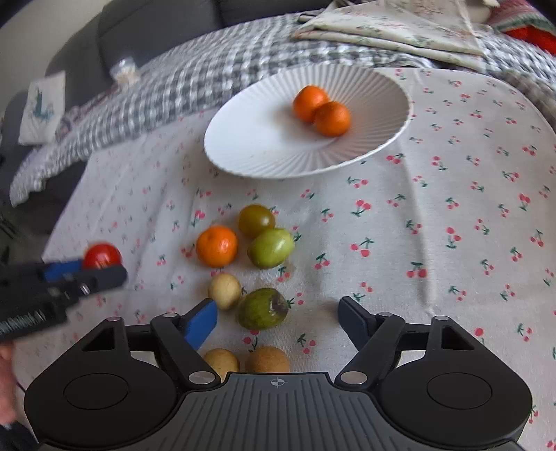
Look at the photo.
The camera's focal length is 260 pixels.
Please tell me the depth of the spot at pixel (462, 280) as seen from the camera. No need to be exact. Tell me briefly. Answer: Along the camera's viewing axis, the spot at pixel (462, 280) is 143mm out.
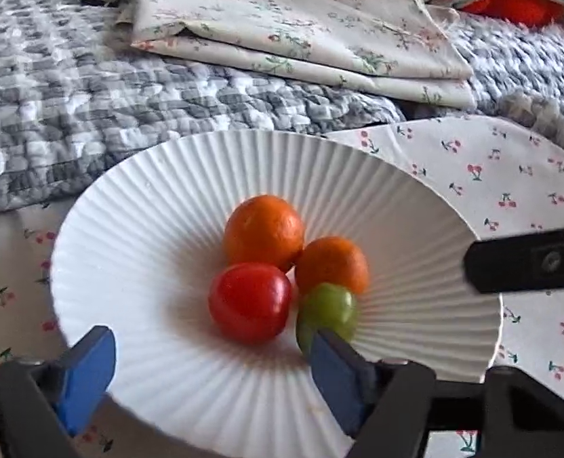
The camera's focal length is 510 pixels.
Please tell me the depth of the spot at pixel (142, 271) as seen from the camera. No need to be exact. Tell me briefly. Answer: Along the camera's viewing axis, the spot at pixel (142, 271) is 239mm out.
